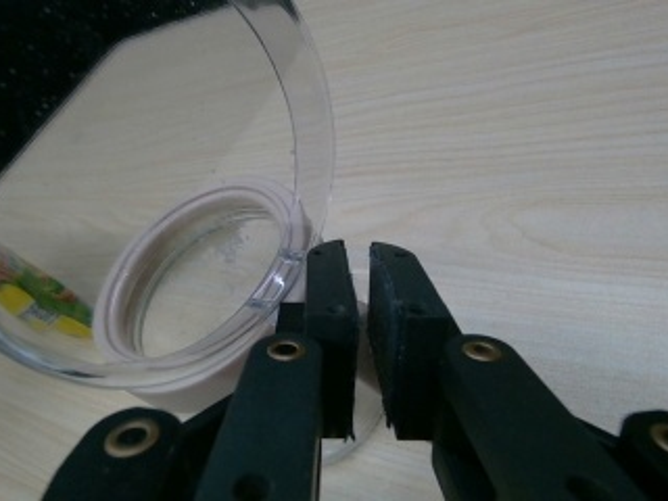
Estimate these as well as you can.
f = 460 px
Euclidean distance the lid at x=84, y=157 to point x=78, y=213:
99 millimeters.
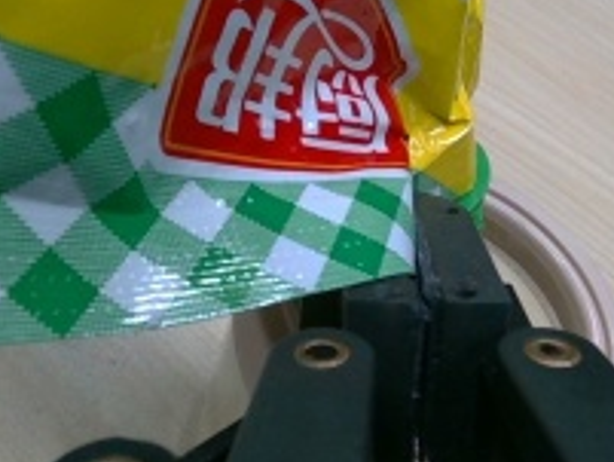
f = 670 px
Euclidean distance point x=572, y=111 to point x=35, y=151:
334 millimeters.
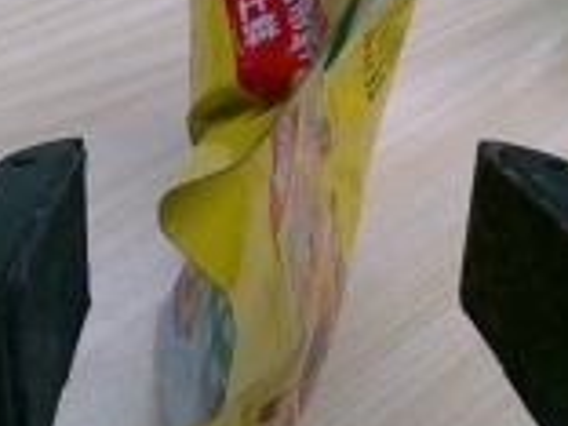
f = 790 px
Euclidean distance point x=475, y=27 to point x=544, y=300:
216 millimeters.
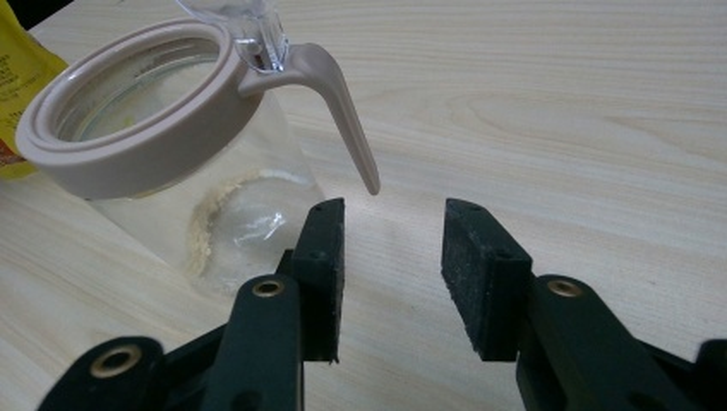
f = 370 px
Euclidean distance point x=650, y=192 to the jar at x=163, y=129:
189 millimeters.
